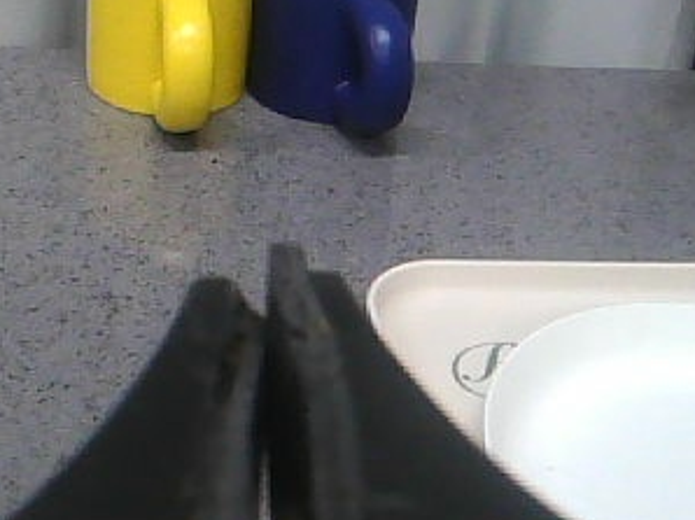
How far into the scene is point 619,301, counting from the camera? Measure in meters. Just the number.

0.486

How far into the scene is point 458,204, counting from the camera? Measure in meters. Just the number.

0.546

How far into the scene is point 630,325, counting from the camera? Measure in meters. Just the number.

0.447

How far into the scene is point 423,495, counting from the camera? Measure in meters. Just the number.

0.079

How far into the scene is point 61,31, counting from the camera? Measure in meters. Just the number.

0.663

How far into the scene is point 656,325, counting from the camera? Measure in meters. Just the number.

0.449

